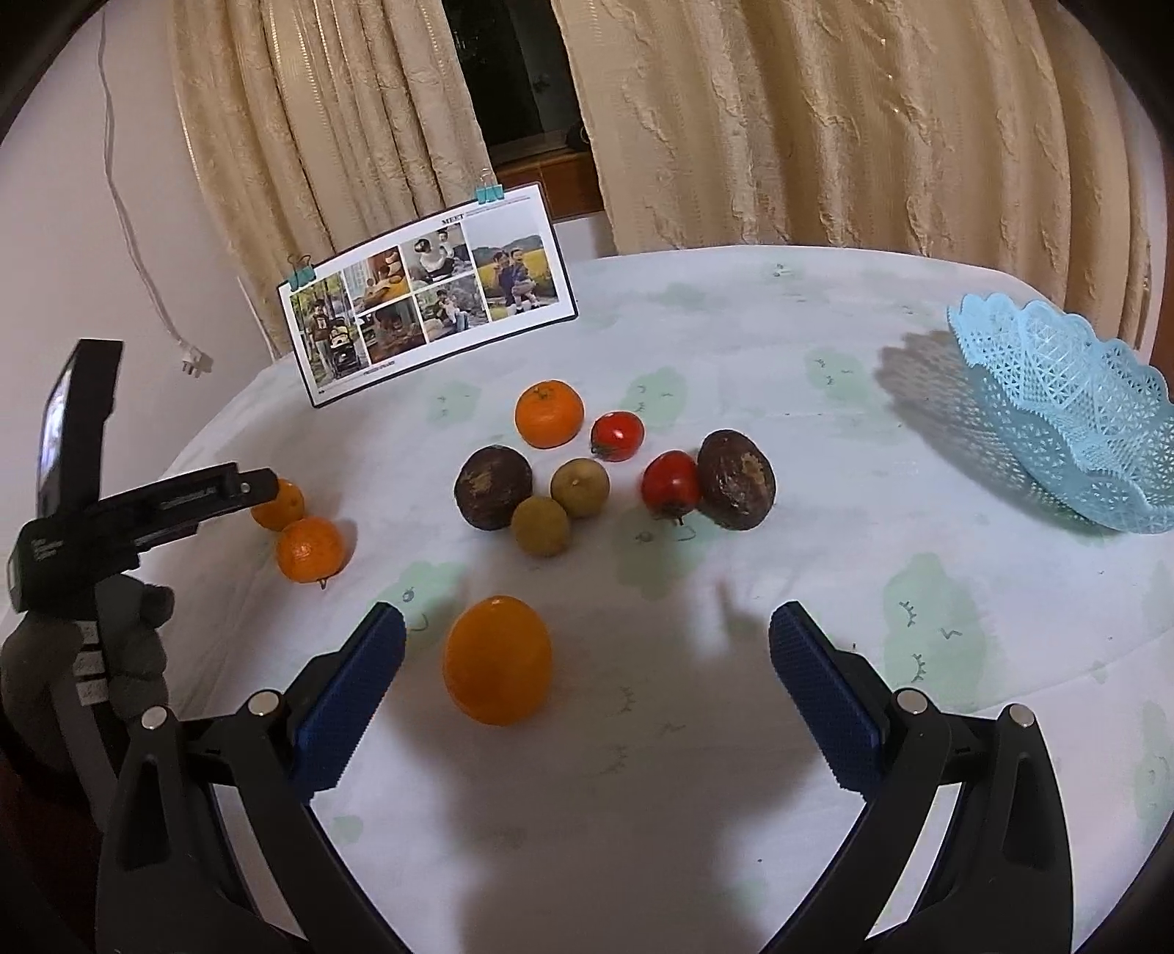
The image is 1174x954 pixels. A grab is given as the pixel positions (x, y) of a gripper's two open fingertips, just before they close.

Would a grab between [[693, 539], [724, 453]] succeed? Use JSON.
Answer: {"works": true}

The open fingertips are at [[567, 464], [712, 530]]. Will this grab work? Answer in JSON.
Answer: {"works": false, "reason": "finger_hits_object"}

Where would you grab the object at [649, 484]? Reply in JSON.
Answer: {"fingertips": [[638, 476], [792, 509]]}

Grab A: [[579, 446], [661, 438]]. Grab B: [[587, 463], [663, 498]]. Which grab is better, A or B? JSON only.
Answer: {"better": "A", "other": "slips"}

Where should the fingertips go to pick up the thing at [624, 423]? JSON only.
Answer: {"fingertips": [[572, 456], [665, 436]]}

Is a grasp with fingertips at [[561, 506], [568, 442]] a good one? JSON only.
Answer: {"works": false, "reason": "misses"}

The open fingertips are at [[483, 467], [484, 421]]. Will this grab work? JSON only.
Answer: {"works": false, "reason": "misses"}

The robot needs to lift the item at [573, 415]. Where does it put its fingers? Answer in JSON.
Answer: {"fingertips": [[496, 433], [612, 415]]}

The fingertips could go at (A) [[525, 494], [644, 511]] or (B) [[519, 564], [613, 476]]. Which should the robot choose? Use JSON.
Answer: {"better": "B", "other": "blocked"}

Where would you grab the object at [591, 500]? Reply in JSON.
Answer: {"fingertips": [[511, 569], [619, 473]]}

